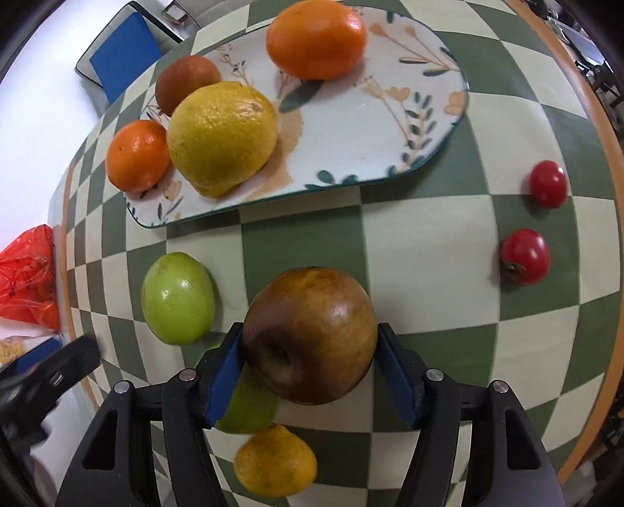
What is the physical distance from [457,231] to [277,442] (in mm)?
170

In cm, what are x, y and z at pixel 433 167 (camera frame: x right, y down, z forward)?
(7.2, -5.7, 11.8)

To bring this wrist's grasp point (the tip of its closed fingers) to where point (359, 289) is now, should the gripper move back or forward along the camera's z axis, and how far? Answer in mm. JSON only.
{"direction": "back", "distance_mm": 26}

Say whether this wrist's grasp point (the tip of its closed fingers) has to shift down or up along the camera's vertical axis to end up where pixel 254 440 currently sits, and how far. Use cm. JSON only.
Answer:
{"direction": "down", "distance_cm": 8.2}

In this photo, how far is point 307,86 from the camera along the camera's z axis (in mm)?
131

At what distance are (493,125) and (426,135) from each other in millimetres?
66

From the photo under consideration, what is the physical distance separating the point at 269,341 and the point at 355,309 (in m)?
0.04

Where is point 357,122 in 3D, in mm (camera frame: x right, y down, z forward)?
(28, -84, 121)

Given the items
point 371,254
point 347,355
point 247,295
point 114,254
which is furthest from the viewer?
point 114,254

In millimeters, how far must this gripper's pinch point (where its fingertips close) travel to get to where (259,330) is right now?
44

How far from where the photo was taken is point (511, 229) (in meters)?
0.10

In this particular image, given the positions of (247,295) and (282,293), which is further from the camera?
(247,295)

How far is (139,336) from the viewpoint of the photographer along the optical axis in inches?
8.04

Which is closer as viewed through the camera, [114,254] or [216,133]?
[216,133]

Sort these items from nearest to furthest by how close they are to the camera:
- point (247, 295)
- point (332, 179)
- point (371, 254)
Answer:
point (332, 179)
point (371, 254)
point (247, 295)

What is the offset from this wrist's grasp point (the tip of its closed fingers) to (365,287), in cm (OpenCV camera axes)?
(3.0, -2.4, 0.4)

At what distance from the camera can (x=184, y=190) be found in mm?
161

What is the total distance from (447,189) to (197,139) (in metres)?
0.13

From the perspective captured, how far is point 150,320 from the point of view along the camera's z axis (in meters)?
0.13

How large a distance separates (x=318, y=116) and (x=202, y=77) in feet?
0.29

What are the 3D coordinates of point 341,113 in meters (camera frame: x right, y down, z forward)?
(0.019, -0.092, 0.124)

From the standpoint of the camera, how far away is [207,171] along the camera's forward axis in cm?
10.4

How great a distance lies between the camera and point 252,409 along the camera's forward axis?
0.11m

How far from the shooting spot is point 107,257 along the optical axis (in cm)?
22.3

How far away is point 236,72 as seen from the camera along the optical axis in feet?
0.48

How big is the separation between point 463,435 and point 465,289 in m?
0.11
